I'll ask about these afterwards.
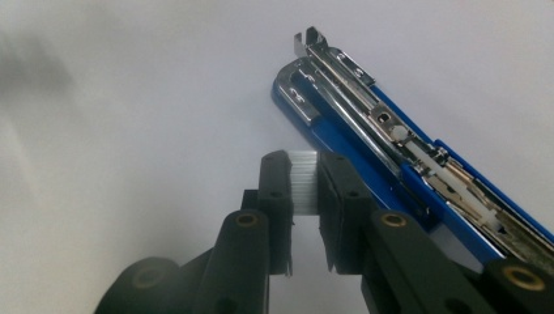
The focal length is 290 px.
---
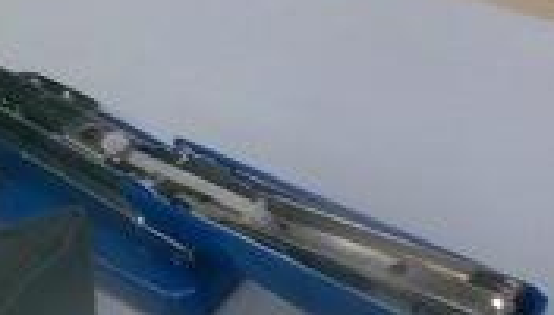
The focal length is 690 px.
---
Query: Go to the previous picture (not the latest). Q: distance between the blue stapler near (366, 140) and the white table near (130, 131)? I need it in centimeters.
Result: 15.9
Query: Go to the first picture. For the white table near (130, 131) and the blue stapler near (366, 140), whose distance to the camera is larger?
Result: white table
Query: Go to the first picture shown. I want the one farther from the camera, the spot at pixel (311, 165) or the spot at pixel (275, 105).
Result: spot at pixel (275, 105)
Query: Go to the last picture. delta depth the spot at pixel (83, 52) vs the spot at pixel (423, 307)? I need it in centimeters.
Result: 16.4
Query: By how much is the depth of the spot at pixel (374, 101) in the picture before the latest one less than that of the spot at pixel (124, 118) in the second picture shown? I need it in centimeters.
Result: 11.6
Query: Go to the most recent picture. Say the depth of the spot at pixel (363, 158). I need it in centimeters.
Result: 24.0
